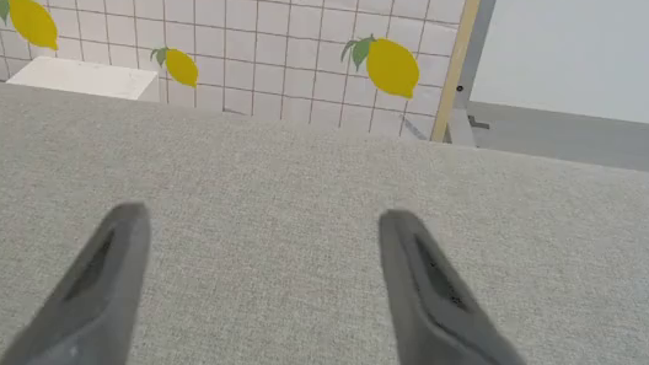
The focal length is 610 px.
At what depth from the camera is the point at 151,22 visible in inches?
37.26

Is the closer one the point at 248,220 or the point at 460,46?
the point at 248,220

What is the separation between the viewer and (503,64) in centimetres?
112.5

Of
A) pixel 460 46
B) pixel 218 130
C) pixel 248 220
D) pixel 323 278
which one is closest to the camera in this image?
pixel 323 278

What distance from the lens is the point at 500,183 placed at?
0.417 meters

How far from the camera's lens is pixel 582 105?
1.157 meters

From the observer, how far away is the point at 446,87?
0.966m

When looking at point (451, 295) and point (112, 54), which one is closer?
point (451, 295)

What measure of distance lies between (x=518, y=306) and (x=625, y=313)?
0.182 feet

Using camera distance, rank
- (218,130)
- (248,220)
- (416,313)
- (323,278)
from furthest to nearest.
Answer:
(218,130) > (248,220) > (323,278) > (416,313)

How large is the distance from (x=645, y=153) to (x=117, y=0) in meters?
0.982

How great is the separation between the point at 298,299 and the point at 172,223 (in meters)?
0.086

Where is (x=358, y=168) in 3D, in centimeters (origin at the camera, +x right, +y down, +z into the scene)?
(2.1, -0.9, 40.8)

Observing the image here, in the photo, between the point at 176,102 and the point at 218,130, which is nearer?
the point at 218,130

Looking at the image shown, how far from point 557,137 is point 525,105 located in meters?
0.094

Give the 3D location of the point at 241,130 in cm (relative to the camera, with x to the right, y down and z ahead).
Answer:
(-6.0, -3.7, 43.6)

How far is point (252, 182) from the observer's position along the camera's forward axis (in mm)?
377

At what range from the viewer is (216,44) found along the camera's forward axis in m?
0.960

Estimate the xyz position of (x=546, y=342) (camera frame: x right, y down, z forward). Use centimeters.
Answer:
(10.2, 7.4, 29.9)

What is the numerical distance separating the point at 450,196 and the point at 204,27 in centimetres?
66.4

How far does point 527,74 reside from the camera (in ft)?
3.713

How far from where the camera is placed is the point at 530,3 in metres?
1.058

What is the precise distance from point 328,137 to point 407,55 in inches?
21.24
